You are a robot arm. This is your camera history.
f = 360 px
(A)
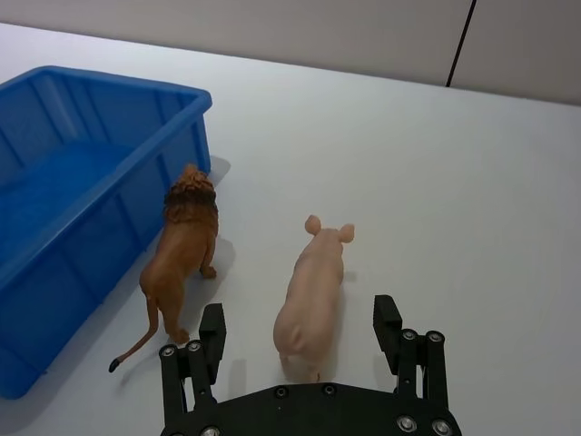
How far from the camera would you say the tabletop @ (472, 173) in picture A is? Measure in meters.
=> 0.321 metres.
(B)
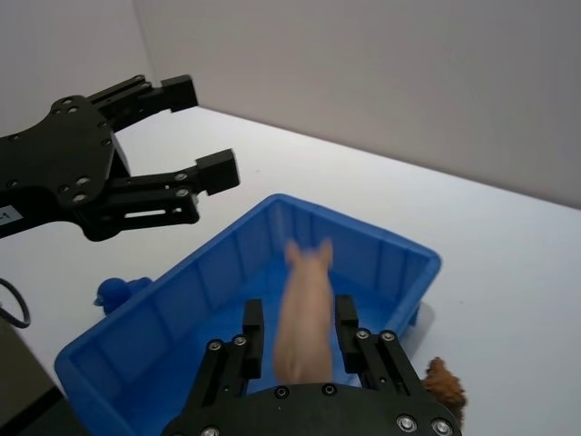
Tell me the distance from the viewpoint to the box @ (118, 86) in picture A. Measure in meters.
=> 0.304 metres.
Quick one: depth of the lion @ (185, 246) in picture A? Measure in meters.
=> 0.207 metres.
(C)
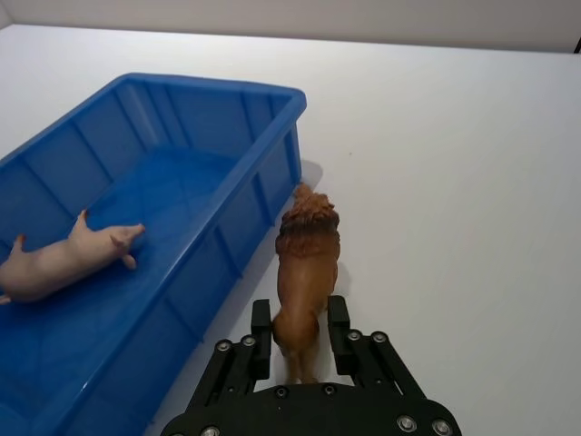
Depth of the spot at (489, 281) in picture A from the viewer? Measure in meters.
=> 0.241 metres.
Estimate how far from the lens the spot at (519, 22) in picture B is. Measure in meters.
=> 0.372 metres.
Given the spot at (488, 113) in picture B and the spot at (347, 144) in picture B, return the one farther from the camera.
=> The spot at (347, 144) in picture B.
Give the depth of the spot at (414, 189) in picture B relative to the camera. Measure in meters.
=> 0.479 metres.
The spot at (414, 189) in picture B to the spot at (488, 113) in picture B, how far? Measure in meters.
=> 0.126 metres.
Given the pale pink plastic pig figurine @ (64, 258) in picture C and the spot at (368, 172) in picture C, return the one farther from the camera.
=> The spot at (368, 172) in picture C.
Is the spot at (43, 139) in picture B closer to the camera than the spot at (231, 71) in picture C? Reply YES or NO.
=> YES.
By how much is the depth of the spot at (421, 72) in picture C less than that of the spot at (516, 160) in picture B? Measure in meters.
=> 0.064 metres.
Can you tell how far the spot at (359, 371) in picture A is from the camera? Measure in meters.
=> 0.201 metres.
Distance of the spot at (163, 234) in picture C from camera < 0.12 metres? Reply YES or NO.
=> NO.
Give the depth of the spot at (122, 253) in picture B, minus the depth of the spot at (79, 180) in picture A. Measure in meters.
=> 0.108 metres.
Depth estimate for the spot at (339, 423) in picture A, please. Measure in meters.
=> 0.099 metres.
